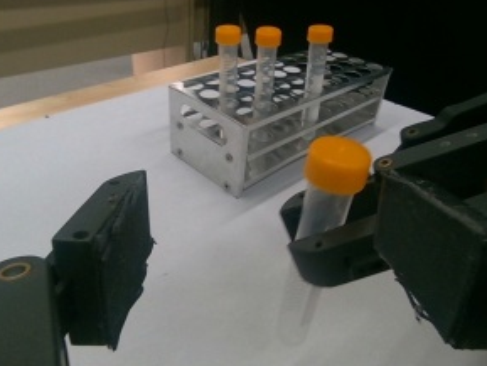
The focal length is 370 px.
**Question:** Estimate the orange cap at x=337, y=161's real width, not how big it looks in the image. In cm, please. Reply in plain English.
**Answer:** About 2.0 cm across.

